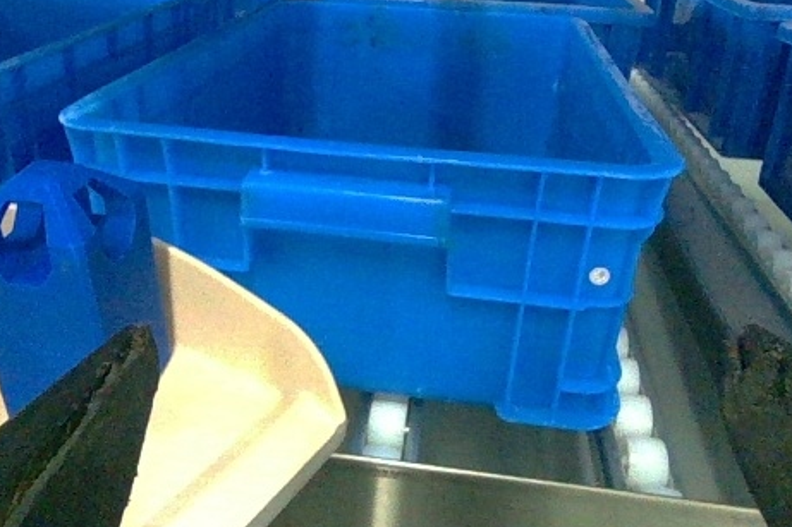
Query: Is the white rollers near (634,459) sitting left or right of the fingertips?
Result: right
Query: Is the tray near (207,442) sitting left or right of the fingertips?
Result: left
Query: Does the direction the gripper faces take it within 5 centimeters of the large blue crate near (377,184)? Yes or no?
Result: No
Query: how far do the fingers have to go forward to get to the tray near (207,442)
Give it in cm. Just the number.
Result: 8.6
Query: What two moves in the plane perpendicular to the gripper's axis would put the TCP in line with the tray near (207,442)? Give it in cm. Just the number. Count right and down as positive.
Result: (-6.6, 12.2)
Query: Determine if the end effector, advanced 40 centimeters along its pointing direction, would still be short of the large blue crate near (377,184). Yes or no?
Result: No
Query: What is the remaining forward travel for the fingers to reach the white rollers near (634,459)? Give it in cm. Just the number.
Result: 18.1
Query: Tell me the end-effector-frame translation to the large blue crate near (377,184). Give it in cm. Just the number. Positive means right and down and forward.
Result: (-0.8, 9.3, 21.7)
